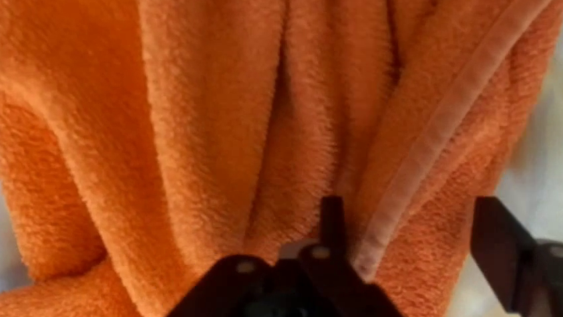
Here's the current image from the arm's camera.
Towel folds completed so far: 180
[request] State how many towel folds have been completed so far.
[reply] So far, 180 towel folds have been completed.
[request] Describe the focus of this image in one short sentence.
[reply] The picture is rather soft, with the dark gripper parts at the bottom looking blurry.
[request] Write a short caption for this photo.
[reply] A robot gripper hovers over a rumpled orange towel.
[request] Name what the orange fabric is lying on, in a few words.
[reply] A pale, whitish surface.
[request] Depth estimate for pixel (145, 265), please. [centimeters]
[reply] Around 15.2 cm
